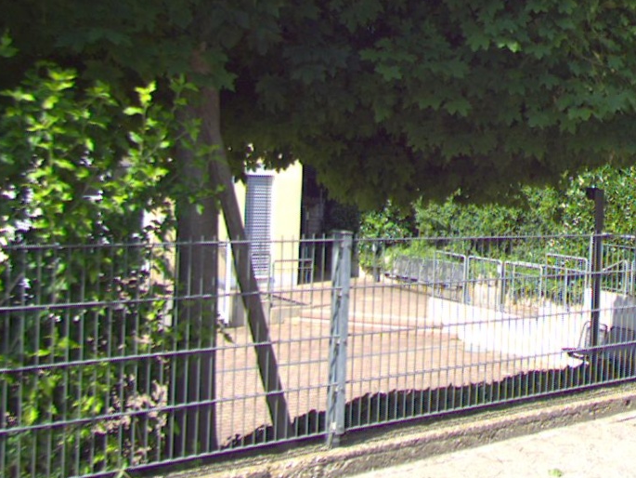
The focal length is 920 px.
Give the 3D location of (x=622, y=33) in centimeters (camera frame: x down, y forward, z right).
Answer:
(-111, 496, 171)

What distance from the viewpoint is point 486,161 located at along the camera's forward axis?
5795mm

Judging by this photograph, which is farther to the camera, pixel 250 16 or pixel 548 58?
pixel 548 58

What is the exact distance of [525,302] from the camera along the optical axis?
18.8 meters

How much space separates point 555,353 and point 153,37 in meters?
12.2

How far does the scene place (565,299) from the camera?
17786mm

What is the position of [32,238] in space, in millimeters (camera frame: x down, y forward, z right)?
(-7, 3422, -987)

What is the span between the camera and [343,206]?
681 cm

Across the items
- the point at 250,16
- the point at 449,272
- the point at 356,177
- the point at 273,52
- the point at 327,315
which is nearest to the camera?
the point at 250,16

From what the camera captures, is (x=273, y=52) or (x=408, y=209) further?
(x=408, y=209)

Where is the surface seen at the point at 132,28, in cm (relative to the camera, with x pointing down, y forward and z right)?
(-85, 397, -76)

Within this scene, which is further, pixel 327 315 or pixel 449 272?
pixel 449 272

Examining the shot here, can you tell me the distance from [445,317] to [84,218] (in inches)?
575

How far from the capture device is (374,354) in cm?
1580

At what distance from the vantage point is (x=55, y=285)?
11.2 ft

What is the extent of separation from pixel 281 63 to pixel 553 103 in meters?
1.55

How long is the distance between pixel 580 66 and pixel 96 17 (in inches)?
100

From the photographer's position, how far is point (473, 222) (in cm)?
2054

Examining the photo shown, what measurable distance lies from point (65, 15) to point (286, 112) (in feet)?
4.58

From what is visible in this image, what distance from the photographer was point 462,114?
4.72m

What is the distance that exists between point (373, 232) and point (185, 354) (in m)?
9.08

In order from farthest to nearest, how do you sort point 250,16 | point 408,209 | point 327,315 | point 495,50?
1. point 327,315
2. point 408,209
3. point 495,50
4. point 250,16

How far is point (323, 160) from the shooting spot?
6.02 meters
